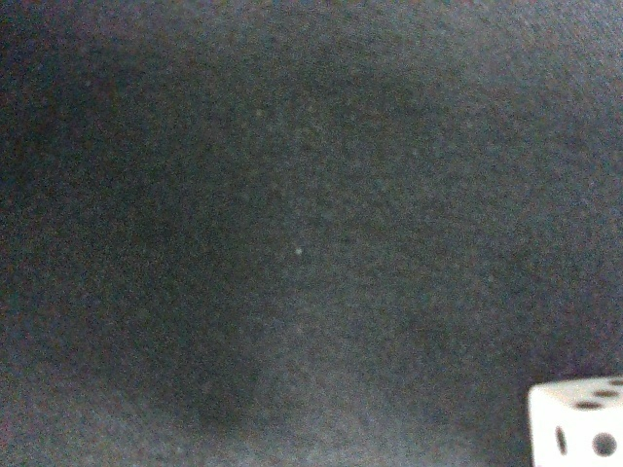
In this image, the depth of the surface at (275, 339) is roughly 3.4 in.
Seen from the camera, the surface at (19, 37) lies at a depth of 3.5 in.
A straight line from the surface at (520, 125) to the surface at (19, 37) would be 2.9 in long.
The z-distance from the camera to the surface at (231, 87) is 3.4 in.
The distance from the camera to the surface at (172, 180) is 3.5 in.
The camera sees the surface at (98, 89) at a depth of 3.5 in.
